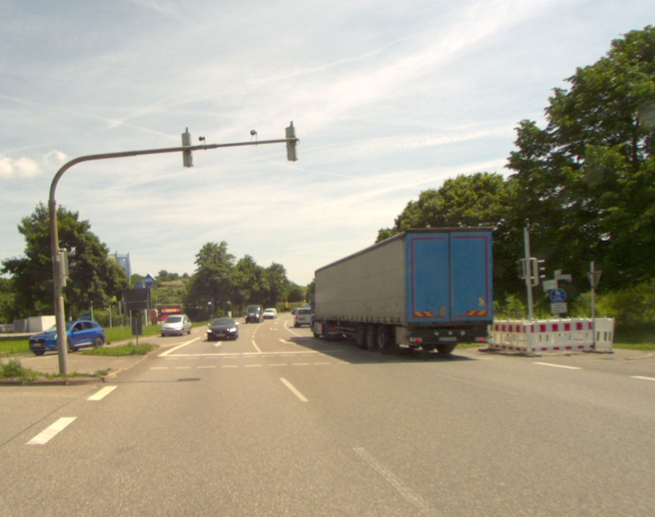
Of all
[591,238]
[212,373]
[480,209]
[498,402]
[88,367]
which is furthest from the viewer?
[480,209]

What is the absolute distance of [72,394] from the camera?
8.86m

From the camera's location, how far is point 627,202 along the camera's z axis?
24.1 m

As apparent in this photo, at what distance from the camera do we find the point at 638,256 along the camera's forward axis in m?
24.8

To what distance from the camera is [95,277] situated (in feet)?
126

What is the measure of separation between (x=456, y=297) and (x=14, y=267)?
37.1 m

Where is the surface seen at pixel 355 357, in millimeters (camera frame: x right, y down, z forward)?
(798, 3555, 17421)

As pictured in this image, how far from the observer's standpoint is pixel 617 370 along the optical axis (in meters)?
14.2

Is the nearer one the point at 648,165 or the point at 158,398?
the point at 158,398

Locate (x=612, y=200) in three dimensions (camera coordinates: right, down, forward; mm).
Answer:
(10863, -2083, 23830)

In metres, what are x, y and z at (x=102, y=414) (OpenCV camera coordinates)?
(-3.75, 2.60, 7.11)

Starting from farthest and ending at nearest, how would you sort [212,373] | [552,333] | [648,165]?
[648,165]
[552,333]
[212,373]

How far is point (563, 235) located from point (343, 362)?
16.1m

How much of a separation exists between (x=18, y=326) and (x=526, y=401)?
243 feet

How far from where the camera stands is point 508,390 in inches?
420

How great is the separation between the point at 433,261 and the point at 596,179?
13095mm

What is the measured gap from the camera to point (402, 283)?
15899 mm

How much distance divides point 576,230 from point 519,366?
14667mm

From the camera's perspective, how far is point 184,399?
8.82 meters

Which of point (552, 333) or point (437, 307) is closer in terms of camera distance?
point (437, 307)

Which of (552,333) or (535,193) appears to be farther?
(535,193)

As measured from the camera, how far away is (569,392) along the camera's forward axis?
34.8 ft

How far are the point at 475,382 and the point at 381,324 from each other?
6193 millimetres
